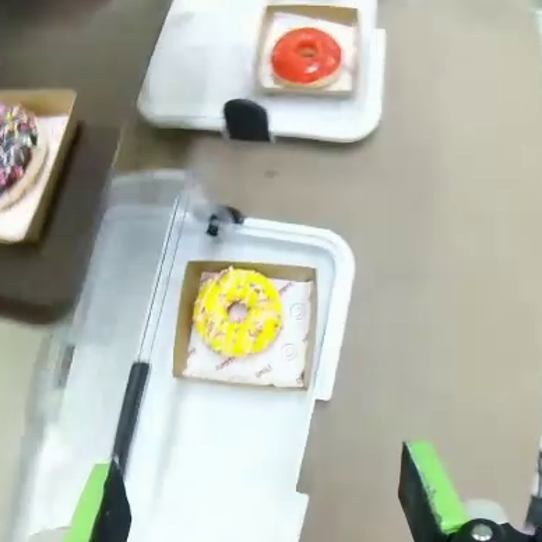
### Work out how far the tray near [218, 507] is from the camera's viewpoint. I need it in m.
0.513

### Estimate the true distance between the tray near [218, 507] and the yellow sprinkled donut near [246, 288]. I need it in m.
0.236

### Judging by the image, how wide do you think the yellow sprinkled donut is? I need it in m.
0.091

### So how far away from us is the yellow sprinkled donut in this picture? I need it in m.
0.528

